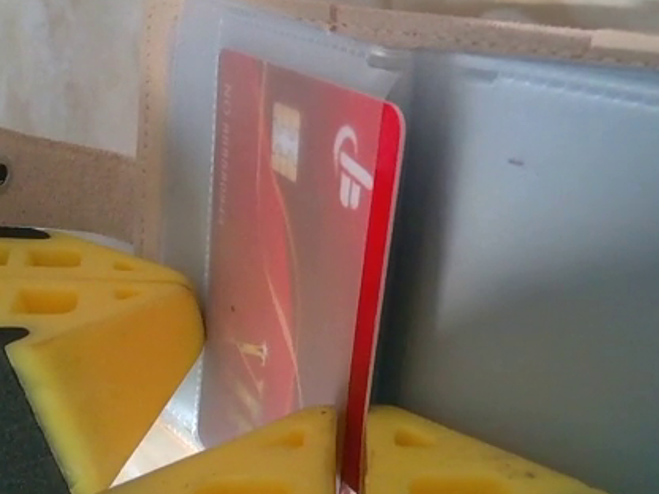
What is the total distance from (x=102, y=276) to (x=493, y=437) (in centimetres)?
8.1

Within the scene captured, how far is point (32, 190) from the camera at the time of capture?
0.153 meters

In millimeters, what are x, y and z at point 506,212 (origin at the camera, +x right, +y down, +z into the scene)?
(21, -4, 75)

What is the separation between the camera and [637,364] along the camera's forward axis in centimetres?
6.7

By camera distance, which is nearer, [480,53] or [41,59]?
[480,53]

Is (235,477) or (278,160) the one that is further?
(278,160)

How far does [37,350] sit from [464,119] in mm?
74

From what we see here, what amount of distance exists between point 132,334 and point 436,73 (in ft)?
0.234

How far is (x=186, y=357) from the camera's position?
128 mm

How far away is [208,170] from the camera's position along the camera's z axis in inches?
4.91

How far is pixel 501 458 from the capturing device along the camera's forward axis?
7.4 centimetres

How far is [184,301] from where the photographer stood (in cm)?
12.7

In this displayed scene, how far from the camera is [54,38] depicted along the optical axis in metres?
0.180

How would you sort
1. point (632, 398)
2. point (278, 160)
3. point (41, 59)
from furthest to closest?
point (41, 59) → point (278, 160) → point (632, 398)

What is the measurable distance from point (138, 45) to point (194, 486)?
112 millimetres

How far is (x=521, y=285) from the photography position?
0.075 m

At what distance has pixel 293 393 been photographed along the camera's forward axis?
0.108 m

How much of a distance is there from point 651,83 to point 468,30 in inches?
1.12

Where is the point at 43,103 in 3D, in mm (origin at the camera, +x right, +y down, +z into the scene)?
(-88, -44, 192)

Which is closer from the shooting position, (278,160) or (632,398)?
(632,398)

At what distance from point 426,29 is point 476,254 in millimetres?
35

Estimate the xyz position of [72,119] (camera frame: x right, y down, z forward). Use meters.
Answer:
(-0.074, -0.037, 0.179)

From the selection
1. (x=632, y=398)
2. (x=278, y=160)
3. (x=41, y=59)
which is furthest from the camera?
(x=41, y=59)
